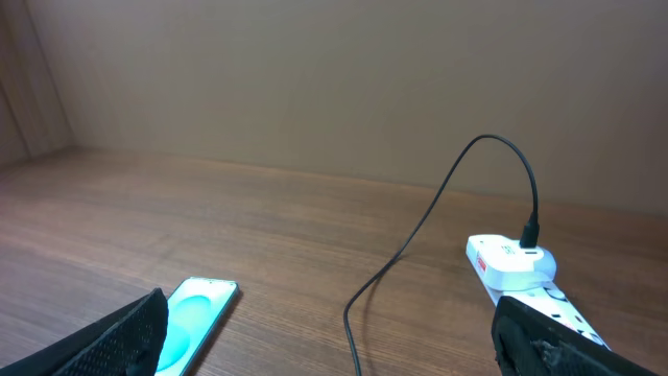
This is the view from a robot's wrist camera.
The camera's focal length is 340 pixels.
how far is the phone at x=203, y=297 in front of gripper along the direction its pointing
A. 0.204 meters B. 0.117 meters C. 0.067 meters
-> A
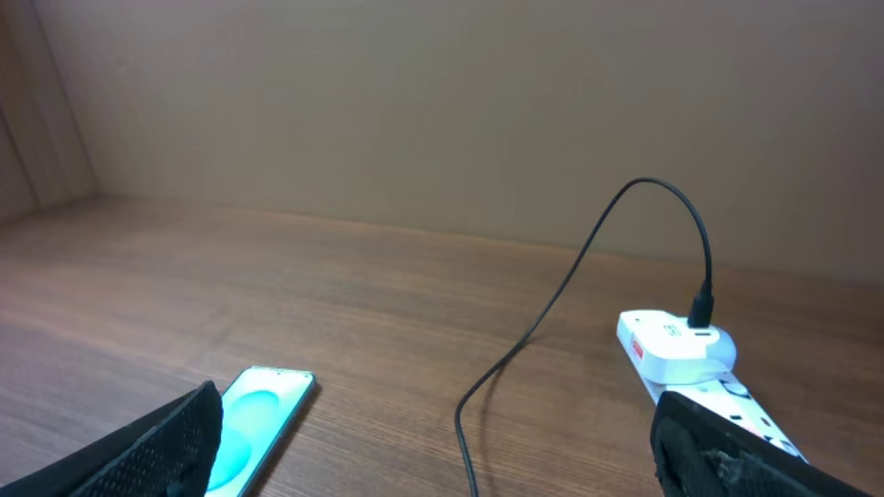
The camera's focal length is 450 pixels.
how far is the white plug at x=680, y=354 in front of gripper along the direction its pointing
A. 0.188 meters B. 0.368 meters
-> A
